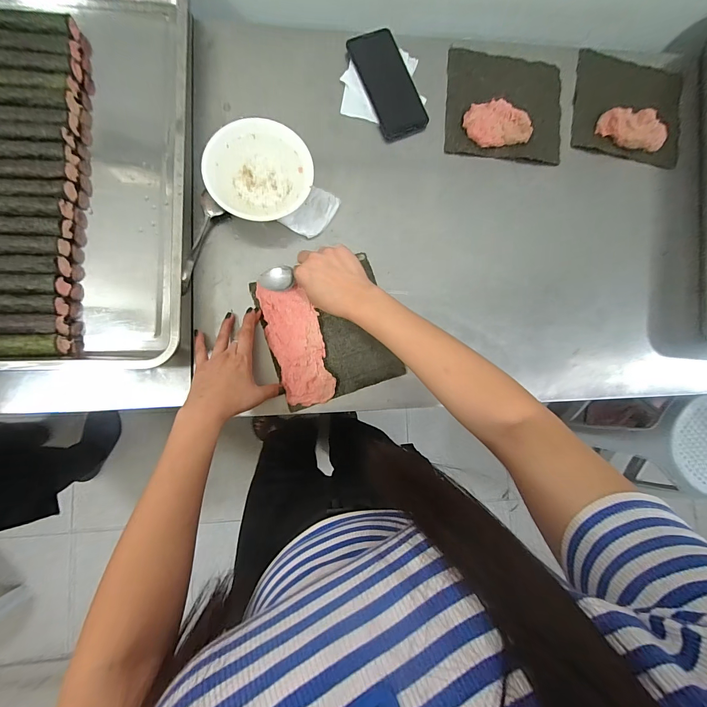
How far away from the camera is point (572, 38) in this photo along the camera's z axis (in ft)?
2.310

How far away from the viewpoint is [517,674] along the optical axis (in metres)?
0.133

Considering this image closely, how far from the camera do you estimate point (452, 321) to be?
1.710 ft

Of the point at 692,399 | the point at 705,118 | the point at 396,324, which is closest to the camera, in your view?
the point at 396,324

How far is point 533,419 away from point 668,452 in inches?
37.59

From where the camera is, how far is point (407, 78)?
53.3 centimetres

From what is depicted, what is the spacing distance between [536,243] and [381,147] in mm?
291

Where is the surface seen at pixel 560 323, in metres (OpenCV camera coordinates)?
(0.327, -0.047, 0.532)

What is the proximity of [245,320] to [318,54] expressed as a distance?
44.1 cm

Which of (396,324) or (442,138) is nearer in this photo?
(396,324)

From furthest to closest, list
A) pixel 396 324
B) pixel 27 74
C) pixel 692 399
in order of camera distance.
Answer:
pixel 692 399, pixel 27 74, pixel 396 324

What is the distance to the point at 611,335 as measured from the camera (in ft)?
1.790

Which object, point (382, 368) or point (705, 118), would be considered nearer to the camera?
point (382, 368)

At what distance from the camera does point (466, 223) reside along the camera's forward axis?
0.536 meters

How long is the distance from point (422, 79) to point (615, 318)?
0.497m

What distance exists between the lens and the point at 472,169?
546 millimetres

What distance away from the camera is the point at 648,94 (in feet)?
1.866

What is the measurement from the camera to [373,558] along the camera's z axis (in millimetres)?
190

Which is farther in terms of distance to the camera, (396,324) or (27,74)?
(27,74)

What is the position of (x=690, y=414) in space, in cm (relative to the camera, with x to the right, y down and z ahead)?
(90.5, 16.3, 90.5)

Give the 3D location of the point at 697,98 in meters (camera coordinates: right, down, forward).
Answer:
(0.597, -0.442, 0.585)

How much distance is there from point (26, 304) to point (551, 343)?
2.427 feet

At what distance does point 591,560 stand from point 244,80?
2.278ft
